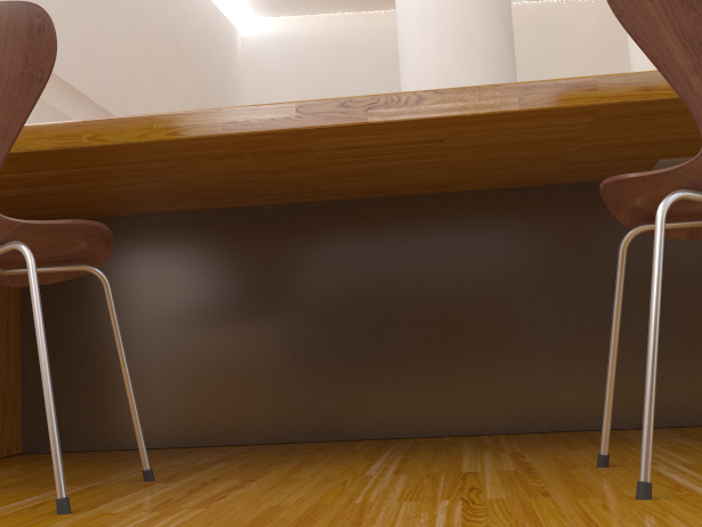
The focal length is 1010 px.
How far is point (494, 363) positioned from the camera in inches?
90.8

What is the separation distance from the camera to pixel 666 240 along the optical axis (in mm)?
2291

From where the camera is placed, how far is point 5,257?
4.91 ft

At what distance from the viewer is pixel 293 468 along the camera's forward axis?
1746mm

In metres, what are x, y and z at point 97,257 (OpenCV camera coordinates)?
(-0.42, -0.01, 1.65)

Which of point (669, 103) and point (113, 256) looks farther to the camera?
point (113, 256)

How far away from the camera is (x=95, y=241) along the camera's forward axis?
1.55 m

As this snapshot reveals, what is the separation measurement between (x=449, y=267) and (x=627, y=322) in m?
0.41

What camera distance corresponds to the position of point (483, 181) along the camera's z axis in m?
2.25

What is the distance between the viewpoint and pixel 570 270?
231 centimetres

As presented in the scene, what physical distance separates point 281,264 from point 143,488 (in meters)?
0.92

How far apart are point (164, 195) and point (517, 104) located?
89 centimetres

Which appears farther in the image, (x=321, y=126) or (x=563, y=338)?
(x=563, y=338)

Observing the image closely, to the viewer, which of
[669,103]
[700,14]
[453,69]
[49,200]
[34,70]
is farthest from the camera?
[453,69]

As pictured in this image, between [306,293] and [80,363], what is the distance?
57cm

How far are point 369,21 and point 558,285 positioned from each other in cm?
620

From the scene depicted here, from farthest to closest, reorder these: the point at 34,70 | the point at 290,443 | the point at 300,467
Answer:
the point at 290,443, the point at 300,467, the point at 34,70

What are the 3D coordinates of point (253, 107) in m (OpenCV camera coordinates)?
(-0.16, -0.26, 1.67)

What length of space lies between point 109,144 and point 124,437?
929mm

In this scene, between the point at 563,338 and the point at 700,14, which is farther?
the point at 563,338

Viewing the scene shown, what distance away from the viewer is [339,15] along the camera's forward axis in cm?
819

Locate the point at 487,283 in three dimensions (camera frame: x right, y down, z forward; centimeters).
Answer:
(31, 4, 232)

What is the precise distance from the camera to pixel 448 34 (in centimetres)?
356
